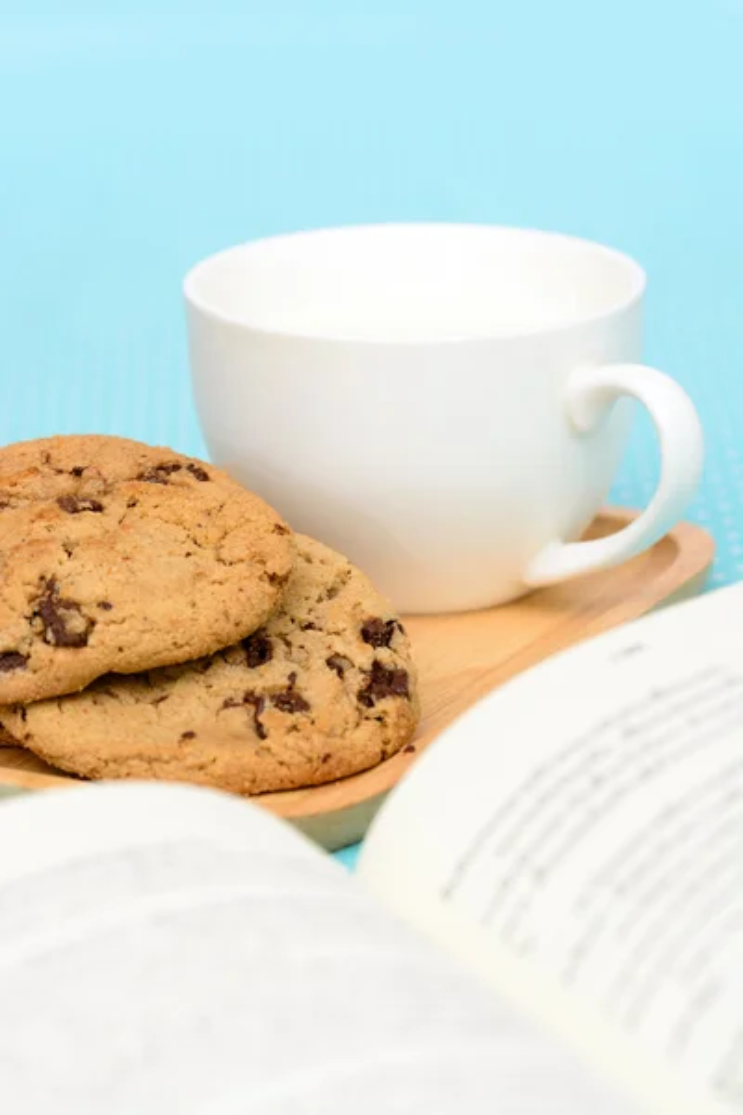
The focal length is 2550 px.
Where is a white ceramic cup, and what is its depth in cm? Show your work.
Pixel: (437, 400)
Endpoints: (192, 329), (697, 474)
Apparent size = sqrt((697 - 192)^2 + (474 - 329)^2) = 525 px
Actual size ≈ 10.8 cm
Depth = focal length * actual size / apparent size = 2550 * 10.8 / 525 = 52.5 cm
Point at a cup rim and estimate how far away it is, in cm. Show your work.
Pixel: (413, 341)
Endpoints: (182, 288), (643, 281)
Apparent size = sqrt((643 - 182)^2 + (288 - 281)^2) = 461 px
Actual size ≈ 9.7 cm
Depth = focal length * actual size / apparent size = 2550 * 9.7 / 461 = 53.7 cm
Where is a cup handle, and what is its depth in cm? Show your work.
Pixel: (671, 478)
Endpoints: (593, 571), (662, 372)
Apparent size = sqrt((662 - 593)^2 + (571 - 372)^2) = 211 px
Actual size ≈ 4.3 cm
Depth = focal length * actual size / apparent size = 2550 * 4.3 / 211 = 52.0 cm
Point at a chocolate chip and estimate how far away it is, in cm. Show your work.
Pixel: (62, 617)
Endpoints: (43, 584), (82, 645)
Apparent size = sqrt((82 - 43)^2 + (645 - 584)^2) = 72 px
Actual size ≈ 1.3 cm
Depth = focal length * actual size / apparent size = 2550 * 1.3 / 72 = 46.0 cm
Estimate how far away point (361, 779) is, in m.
0.466
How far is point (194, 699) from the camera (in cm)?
47.0
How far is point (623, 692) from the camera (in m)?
0.425
